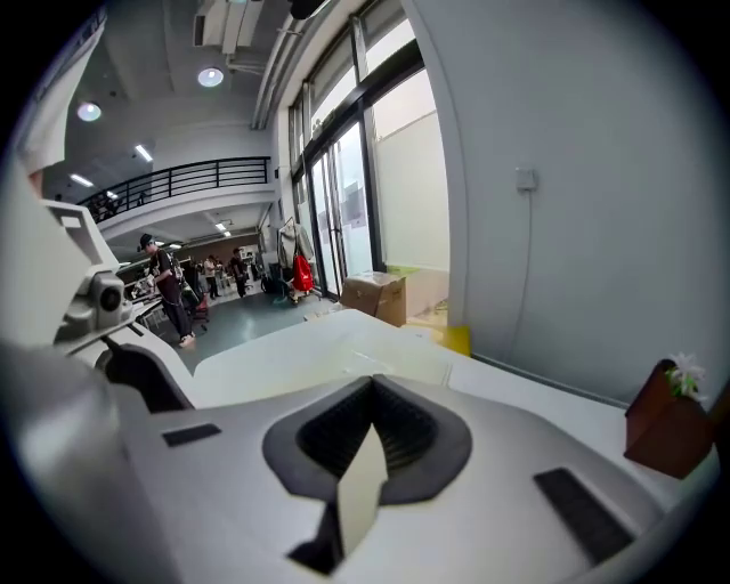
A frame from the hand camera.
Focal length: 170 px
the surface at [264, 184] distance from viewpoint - 3.78 meters
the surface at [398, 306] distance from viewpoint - 1.33 meters
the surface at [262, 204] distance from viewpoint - 4.51 meters
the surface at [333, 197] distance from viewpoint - 2.19 meters
